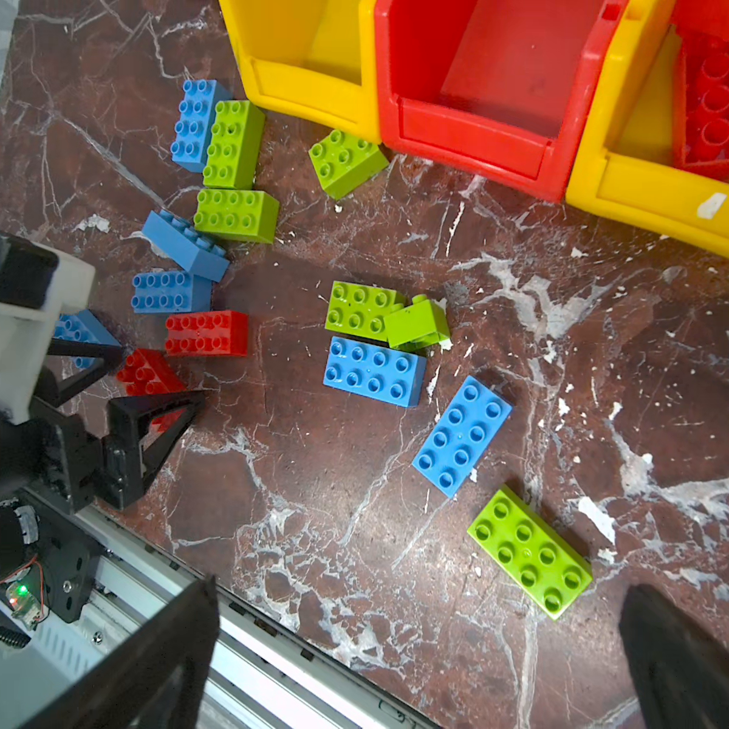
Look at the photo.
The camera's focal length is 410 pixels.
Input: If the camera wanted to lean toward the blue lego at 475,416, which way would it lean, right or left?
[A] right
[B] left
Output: [A] right
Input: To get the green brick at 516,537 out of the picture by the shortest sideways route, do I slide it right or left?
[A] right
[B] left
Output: [A] right
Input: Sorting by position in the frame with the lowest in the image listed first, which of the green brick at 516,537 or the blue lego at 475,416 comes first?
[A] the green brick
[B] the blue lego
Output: [A] the green brick
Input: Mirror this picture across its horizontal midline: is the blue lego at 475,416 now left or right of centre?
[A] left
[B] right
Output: [B] right
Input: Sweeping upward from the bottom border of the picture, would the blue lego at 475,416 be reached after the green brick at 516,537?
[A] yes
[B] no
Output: [A] yes
